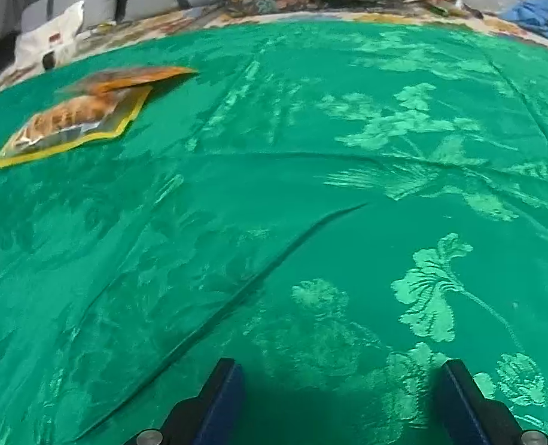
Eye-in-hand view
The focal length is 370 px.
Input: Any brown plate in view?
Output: No.
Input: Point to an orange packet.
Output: column 127, row 79
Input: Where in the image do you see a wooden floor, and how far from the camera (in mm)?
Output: I can't spot any wooden floor.
